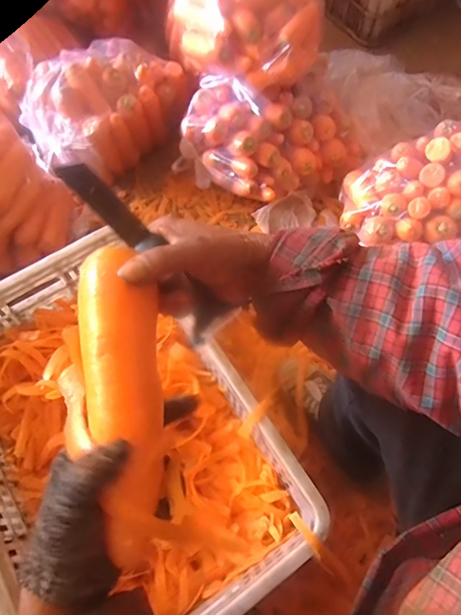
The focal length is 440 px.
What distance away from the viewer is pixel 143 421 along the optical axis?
0.286 metres

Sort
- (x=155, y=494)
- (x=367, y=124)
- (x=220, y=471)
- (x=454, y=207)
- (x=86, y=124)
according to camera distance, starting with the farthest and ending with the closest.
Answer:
1. (x=367, y=124)
2. (x=86, y=124)
3. (x=454, y=207)
4. (x=220, y=471)
5. (x=155, y=494)

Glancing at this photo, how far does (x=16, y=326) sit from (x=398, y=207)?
0.675m

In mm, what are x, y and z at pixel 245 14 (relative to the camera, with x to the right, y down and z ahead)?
(25, -499, 743)

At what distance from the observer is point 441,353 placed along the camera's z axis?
294mm

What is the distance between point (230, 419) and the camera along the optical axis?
642 millimetres

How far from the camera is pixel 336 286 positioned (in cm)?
31.9

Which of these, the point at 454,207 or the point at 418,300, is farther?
the point at 454,207

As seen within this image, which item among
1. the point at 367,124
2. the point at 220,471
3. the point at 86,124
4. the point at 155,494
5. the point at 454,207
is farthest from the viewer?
the point at 367,124

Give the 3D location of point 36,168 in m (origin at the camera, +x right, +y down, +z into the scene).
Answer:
(-0.343, -0.246, 0.772)

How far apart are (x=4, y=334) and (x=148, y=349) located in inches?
18.76

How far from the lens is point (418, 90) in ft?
3.359

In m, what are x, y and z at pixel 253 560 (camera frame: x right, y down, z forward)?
(0.030, 0.336, 0.580)

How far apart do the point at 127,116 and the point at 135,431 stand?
758 mm

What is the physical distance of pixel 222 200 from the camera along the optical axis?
38.68 inches

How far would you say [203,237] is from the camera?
12.23 inches

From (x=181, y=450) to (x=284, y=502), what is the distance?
16.2 centimetres

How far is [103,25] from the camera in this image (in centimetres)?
103.7

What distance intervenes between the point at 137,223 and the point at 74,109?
0.649 metres

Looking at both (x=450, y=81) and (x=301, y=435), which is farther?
(x=450, y=81)

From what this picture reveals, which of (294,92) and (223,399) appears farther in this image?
(294,92)

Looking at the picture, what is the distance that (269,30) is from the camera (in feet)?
2.525

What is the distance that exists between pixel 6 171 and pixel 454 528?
79.0 cm
